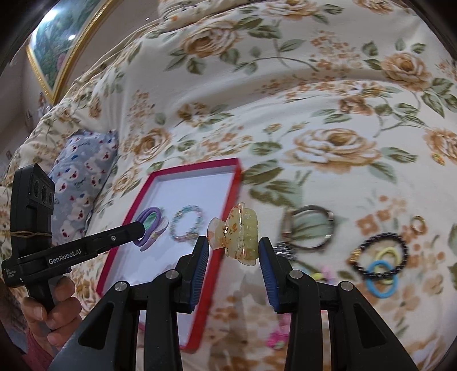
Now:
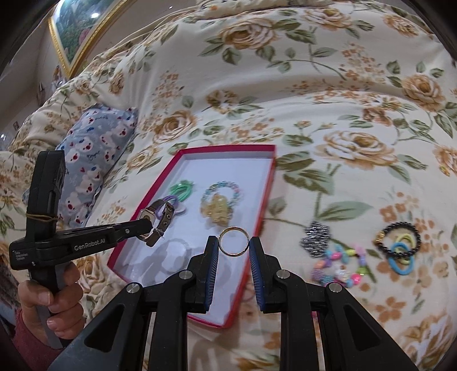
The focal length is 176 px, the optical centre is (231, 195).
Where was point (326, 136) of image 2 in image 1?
[297, 138]
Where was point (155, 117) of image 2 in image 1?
[133, 138]
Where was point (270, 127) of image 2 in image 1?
[239, 136]
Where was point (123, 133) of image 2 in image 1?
[106, 156]
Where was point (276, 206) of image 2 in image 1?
hidden
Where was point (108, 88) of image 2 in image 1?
[88, 112]
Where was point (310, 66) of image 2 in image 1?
[278, 63]
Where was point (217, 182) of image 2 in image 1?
[183, 207]
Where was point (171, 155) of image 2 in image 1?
[146, 178]
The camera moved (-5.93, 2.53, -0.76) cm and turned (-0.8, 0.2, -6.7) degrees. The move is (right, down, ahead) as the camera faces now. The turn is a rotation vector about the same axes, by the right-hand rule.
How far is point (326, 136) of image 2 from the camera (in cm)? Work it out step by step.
In image 1: (297, 138)
Lens distortion: too large to triangulate
Depth by eye ~ 29.7 cm
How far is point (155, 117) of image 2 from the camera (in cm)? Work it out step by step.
In image 1: (133, 138)
Lens distortion: too large to triangulate
Depth by eye ~ 56.8 cm
